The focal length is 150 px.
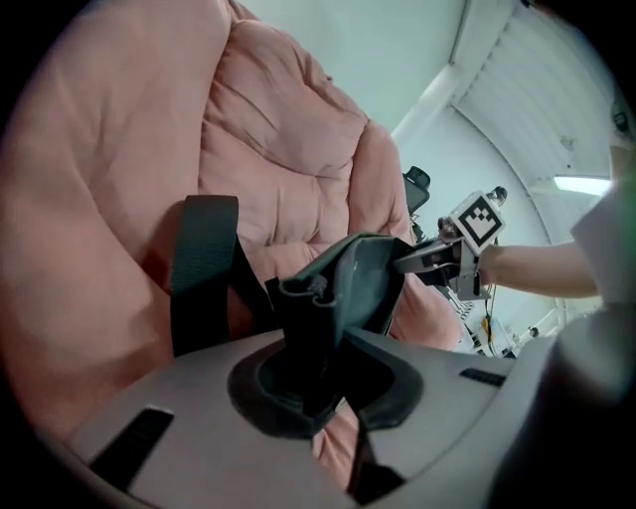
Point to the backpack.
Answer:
[348,278]

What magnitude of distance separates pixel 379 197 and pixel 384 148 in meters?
0.15

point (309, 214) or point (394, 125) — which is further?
point (394, 125)

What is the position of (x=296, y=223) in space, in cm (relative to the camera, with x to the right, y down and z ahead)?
(-4.1, -5.7, 28.0)

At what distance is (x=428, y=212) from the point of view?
6.278 ft

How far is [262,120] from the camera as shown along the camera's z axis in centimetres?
15.2

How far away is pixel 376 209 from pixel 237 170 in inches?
13.01

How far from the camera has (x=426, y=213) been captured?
6.329ft

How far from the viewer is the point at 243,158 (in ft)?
0.54

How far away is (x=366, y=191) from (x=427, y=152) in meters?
2.31

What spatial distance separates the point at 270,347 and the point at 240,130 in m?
0.23

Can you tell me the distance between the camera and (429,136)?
153.3 cm

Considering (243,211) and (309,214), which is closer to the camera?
(243,211)

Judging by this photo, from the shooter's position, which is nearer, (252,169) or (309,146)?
(252,169)

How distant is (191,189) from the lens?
108 millimetres

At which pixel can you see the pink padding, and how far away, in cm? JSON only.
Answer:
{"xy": [278, 130], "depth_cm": 17.6}

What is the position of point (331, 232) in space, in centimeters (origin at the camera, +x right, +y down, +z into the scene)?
(3.1, -4.9, 34.8)

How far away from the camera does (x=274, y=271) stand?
0.25 m

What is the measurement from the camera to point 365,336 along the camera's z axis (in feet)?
0.27
